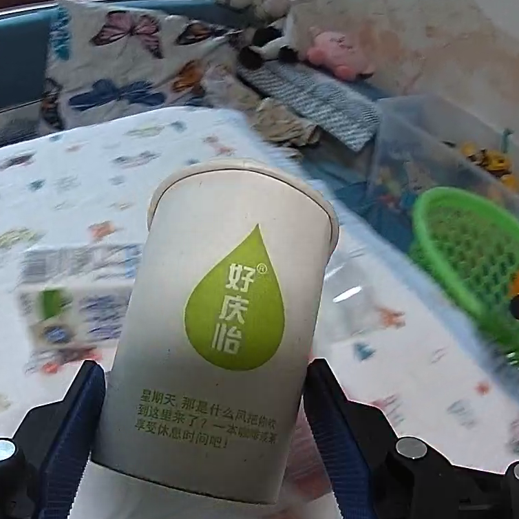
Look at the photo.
**the white paper cup @ (204, 387) how wide
1) 3 cm 2) 5 cm**
2

**From the green basket @ (471, 244), how far is the white paper cup @ (204, 387)?
1) 86 cm 2) 129 cm 3) 195 cm 4) 57 cm**
4

